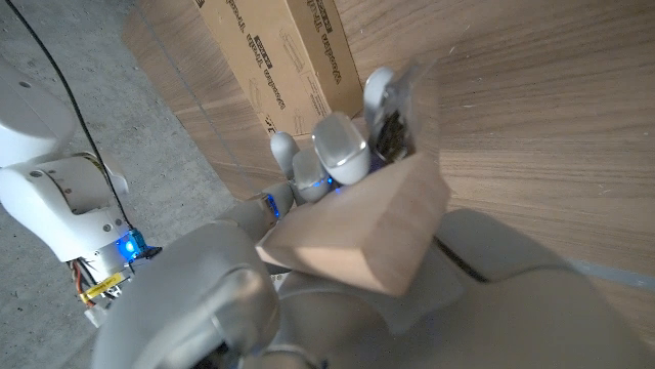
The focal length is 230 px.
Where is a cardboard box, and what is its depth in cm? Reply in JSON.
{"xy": [278, 36], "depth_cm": 23.2}
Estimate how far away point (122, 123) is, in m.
0.662
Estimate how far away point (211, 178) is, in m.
0.865
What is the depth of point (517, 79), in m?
0.195
